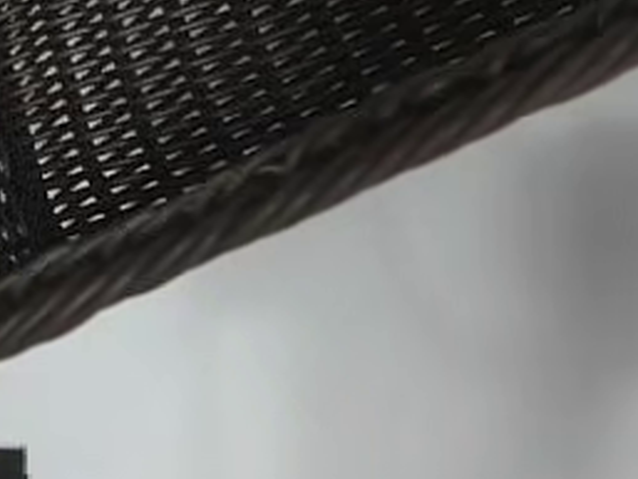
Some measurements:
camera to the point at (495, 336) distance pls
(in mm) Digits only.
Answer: 352
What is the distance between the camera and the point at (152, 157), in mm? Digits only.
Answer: 410
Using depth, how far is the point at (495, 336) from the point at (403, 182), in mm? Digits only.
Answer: 54
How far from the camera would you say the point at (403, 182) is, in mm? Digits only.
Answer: 373
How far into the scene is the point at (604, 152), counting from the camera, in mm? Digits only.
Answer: 348
